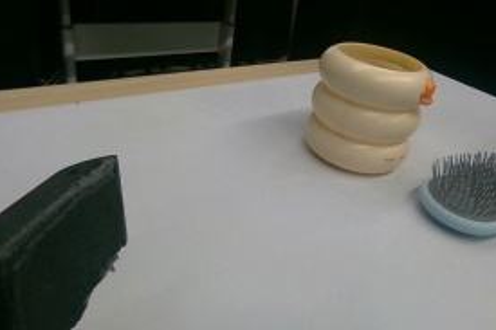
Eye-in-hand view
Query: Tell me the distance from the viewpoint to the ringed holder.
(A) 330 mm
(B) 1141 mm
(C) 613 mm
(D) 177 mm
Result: (A)
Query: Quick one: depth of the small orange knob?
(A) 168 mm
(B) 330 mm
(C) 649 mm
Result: (B)
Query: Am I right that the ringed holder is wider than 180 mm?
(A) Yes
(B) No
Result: (B)
